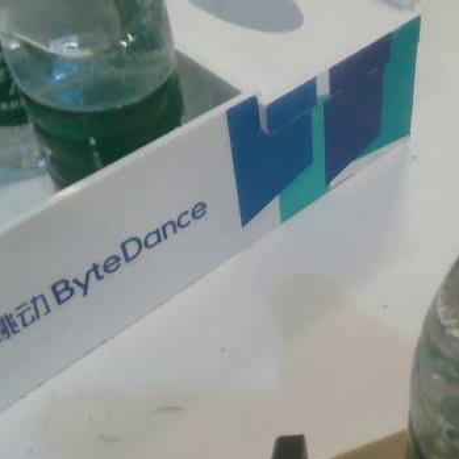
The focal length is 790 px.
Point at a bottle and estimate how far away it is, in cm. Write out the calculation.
Location: (91, 62)
Endpoints: (22, 95), (174, 51)
Apparent size = √((174 − 22)² + (95 − 51)²) = 158 px
True size ≈ 5.7 cm
Distance = focal length × true size ÷ apparent size = 790 × 5.7 ÷ 158 = 28.5 cm
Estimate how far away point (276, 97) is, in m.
0.33
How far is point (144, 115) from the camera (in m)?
0.30
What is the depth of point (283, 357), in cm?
33.7
